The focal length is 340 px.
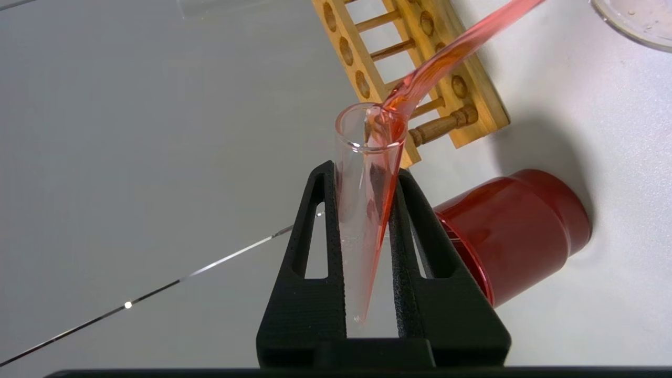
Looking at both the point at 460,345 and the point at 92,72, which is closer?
the point at 460,345

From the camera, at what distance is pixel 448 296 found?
0.249 feet

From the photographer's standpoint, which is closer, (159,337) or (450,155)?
(450,155)

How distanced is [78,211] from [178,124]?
0.536 ft

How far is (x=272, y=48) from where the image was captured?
464 millimetres

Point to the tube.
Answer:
[362,209]

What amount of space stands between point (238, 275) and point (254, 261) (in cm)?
2.7

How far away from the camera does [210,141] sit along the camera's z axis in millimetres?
444

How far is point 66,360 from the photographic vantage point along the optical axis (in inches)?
16.01

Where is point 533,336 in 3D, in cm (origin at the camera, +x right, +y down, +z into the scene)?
(21.6, 16.1, 36.0)

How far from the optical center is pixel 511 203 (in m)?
0.222

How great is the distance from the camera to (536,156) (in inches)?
9.63

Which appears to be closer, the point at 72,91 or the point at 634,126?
the point at 634,126

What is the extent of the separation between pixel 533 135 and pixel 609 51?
7.7 centimetres

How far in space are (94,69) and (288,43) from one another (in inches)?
9.93

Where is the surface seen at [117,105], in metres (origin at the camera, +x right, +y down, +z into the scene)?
(-0.277, -0.104, 0.433)

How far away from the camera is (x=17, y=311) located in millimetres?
403

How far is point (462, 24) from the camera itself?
0.838ft
